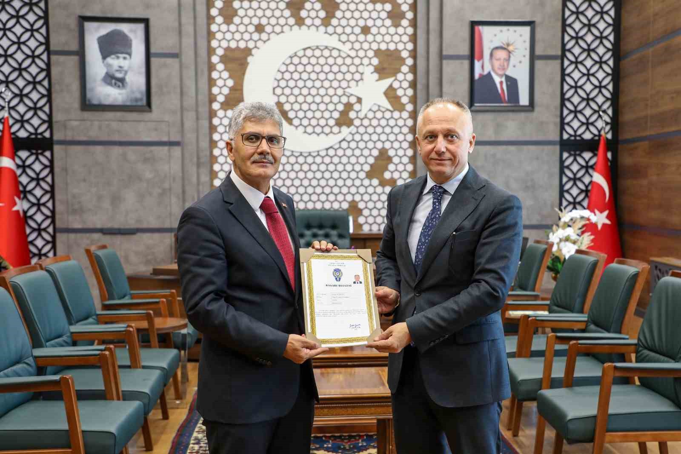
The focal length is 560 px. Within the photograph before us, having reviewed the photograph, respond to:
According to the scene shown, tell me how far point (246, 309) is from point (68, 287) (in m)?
2.31

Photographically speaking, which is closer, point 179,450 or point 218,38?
point 179,450

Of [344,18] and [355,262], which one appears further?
[344,18]

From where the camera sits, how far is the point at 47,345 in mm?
2992

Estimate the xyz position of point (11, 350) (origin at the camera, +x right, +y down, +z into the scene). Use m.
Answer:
(-1.48, 0.56, 2.54)

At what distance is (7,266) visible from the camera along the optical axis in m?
5.51

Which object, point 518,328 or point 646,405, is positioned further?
point 518,328

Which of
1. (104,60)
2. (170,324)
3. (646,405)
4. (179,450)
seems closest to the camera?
(646,405)

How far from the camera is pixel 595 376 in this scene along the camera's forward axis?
2.91 metres

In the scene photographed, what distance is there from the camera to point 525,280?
4.53 meters

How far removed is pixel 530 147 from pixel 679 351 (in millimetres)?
4085

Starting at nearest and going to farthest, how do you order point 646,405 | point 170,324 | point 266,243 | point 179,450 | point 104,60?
point 266,243 → point 646,405 → point 179,450 → point 170,324 → point 104,60

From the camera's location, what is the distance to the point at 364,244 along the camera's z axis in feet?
20.0

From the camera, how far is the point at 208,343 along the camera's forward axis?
5.62 feet

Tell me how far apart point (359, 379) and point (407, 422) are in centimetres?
117

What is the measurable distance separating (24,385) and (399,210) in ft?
5.46

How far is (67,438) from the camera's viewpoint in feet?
7.51

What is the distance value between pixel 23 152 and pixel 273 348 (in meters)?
5.62

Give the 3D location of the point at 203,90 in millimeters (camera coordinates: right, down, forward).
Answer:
(-1498, -1498, 6168)

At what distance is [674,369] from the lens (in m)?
2.39

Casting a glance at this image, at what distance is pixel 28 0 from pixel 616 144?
662cm

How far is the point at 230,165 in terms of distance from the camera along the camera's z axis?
6.13 meters

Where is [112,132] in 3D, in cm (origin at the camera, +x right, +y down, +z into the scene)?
(-244, -101, 602)
